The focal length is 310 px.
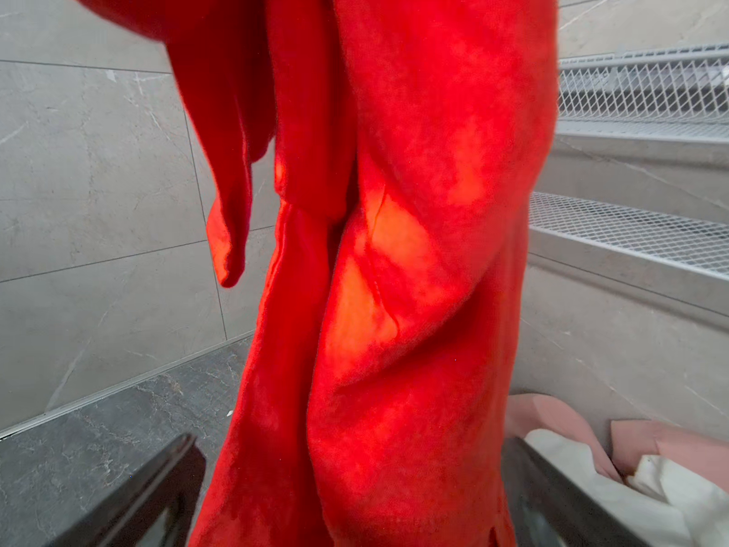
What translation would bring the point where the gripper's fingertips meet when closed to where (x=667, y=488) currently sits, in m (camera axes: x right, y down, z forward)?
(0.279, 0.132, 0.196)

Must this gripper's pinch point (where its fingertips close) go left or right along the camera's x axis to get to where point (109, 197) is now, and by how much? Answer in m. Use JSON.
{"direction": "left", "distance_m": 0.390}

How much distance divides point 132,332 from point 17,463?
0.210 m

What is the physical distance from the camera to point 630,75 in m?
0.294

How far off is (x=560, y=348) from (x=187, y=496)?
465 millimetres

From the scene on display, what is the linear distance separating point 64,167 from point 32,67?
0.377 feet

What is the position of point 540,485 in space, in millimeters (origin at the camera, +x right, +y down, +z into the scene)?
(44, 49, 78)

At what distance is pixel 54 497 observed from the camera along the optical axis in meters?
0.341

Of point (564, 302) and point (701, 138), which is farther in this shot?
point (564, 302)

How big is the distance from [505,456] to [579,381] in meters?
0.408

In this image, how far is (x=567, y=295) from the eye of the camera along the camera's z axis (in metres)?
0.401

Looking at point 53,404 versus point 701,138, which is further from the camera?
point 53,404

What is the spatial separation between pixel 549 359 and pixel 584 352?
47 mm

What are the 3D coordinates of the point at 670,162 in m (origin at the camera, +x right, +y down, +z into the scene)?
(0.290, -0.099, 0.304)

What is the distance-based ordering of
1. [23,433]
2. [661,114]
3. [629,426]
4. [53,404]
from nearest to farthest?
[661,114], [629,426], [23,433], [53,404]

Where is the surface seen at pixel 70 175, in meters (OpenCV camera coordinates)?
(-0.424, -0.133, 0.421)

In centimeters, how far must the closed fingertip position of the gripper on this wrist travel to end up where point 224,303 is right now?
61.3

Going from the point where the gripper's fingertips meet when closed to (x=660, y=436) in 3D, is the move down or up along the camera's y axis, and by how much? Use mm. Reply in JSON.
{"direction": "down", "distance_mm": 110}

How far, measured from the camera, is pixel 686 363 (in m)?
0.333

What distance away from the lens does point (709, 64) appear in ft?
0.853

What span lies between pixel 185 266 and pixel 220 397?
23.9 centimetres

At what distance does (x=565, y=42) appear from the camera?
0.341m

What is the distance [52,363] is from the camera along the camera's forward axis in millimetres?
475

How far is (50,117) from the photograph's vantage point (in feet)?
1.287

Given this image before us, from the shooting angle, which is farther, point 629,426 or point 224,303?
point 224,303

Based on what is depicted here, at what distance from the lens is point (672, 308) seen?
13.05 inches

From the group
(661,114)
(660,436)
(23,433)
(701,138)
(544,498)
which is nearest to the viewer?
(544,498)
